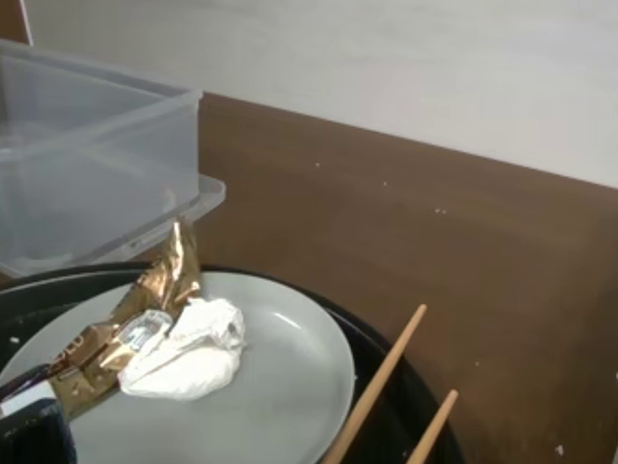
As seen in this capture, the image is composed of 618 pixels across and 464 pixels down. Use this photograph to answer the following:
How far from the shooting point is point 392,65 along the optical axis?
2.194 feet

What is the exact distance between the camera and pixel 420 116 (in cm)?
67.3

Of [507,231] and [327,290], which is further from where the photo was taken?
[507,231]

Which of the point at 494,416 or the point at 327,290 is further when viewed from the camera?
the point at 327,290

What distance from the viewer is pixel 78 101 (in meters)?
0.620

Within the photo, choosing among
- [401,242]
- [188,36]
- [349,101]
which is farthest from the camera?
[188,36]

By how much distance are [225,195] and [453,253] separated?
222mm

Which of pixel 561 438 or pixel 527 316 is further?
pixel 527 316

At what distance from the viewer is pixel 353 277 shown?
0.451m

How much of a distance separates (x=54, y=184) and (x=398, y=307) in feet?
0.809

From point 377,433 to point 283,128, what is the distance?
0.476 metres

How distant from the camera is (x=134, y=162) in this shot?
1.523ft

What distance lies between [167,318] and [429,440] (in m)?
0.167

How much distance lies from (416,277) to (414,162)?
0.217m

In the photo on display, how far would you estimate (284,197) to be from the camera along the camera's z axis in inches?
22.35

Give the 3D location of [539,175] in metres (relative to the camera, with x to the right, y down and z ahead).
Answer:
(0.238, -0.059, 0.605)

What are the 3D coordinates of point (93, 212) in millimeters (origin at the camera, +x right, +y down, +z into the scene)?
(-156, -15, 452)

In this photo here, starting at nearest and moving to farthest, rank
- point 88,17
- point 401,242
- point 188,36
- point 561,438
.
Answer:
point 561,438
point 401,242
point 188,36
point 88,17

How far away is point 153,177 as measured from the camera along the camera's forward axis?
0.489 metres

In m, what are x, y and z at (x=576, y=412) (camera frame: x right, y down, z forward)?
(0.150, 0.101, 0.329)

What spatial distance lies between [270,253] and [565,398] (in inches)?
9.50

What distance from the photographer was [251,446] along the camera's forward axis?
309mm

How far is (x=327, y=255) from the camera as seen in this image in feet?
1.569
